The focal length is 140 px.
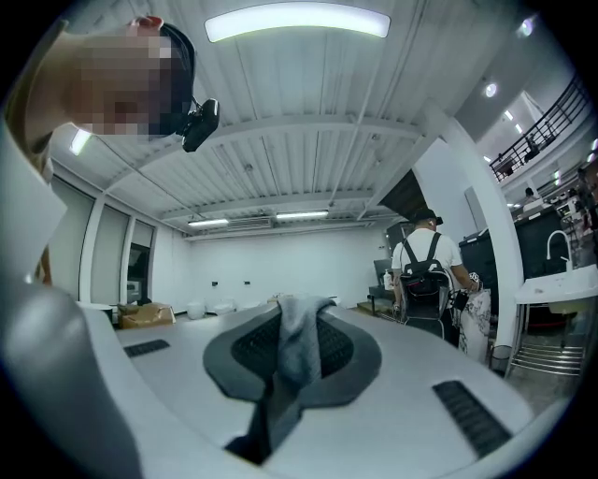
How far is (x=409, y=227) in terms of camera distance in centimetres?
238.7

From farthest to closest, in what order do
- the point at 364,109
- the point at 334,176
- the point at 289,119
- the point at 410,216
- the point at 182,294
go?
1. the point at 182,294
2. the point at 410,216
3. the point at 334,176
4. the point at 289,119
5. the point at 364,109

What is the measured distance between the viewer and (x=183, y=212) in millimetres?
2921

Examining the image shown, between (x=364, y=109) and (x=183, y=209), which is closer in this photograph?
(x=364, y=109)

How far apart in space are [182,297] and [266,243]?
3290mm

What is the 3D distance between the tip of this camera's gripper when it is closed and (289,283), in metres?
4.091

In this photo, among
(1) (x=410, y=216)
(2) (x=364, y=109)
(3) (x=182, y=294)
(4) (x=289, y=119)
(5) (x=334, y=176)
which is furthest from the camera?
(3) (x=182, y=294)

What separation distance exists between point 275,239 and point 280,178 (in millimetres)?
2273

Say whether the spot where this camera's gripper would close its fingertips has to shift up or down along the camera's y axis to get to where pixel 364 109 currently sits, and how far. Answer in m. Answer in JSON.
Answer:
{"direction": "up", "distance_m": 1.277}

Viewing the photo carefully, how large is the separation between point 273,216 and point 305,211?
38.00 inches

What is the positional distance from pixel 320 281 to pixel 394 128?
3784 mm

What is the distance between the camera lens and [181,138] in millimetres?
1308

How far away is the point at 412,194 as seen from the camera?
2415 mm

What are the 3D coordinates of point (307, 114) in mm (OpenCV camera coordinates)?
(104, -1362, 1314)

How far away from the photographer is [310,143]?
5.693ft

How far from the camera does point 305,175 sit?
7.833ft

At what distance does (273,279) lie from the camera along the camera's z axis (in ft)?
13.129

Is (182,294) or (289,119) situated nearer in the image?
(289,119)

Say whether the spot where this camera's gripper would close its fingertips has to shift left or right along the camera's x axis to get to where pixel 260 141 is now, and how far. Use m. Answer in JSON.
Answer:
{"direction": "left", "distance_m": 0.502}

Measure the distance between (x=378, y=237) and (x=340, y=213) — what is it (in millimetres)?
1561

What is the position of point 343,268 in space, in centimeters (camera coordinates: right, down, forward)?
(132.4, 101.3, 401.0)

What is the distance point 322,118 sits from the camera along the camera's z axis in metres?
1.284

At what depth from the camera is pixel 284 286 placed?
3935 mm

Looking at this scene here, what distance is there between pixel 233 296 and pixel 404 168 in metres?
5.137

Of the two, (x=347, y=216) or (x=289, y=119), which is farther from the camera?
(x=347, y=216)

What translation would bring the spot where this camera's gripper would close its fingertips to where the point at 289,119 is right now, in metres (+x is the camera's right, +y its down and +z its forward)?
(-0.097, -1.317, 1.184)

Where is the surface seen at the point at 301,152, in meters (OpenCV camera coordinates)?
(0.039, -1.194, 1.892)
